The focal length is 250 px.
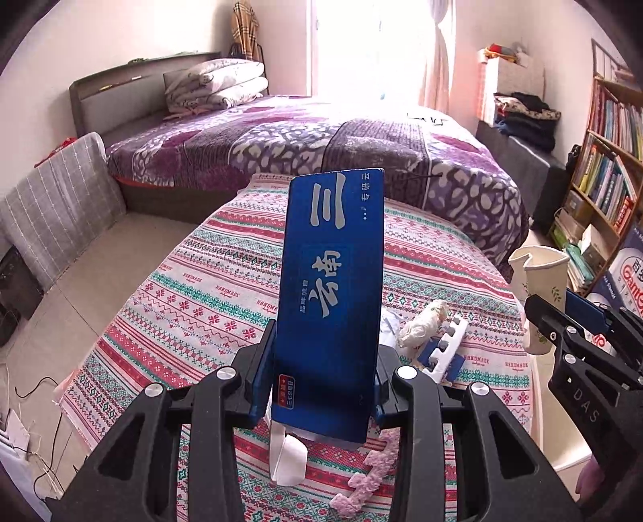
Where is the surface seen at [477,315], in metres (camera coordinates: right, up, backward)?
(0.233, -0.072, -0.300)

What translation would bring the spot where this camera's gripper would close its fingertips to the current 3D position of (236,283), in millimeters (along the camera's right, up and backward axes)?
(-119, 9, -221)

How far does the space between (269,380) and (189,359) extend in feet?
0.75

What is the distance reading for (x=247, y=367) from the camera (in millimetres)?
83

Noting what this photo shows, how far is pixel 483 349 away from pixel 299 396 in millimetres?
292

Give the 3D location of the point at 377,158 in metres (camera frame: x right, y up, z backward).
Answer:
(0.144, 0.257, -0.540)

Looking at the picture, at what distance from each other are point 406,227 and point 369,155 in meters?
0.22

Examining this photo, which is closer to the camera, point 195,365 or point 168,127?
point 195,365

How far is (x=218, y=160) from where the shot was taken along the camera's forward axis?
2.179 ft

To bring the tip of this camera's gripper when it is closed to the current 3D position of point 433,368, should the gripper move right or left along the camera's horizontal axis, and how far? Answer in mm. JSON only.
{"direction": "right", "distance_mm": 128}

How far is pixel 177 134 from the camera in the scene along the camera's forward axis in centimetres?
85.1

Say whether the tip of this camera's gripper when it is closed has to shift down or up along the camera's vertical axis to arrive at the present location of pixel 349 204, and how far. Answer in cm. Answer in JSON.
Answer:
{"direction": "up", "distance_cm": 5.8}

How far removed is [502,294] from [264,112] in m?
1.22

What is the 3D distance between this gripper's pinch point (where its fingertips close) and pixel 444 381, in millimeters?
192

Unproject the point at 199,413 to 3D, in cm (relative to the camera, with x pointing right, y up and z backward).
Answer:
(-3.4, -4.2, -5.6)

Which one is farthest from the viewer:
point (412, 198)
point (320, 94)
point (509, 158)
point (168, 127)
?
point (320, 94)

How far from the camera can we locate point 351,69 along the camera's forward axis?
6.380 ft

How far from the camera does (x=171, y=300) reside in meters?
0.32

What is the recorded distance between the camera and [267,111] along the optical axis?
3.547 ft

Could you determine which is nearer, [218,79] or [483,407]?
[483,407]

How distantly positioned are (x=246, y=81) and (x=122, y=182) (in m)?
1.20

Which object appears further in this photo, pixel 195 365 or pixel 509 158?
pixel 509 158

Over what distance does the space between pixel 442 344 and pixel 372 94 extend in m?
2.65

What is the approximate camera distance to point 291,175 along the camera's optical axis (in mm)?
616

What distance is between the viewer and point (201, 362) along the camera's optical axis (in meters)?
0.26

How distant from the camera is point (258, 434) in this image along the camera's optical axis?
0.20 m

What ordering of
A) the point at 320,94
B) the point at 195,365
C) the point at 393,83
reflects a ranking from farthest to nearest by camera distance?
the point at 320,94, the point at 393,83, the point at 195,365
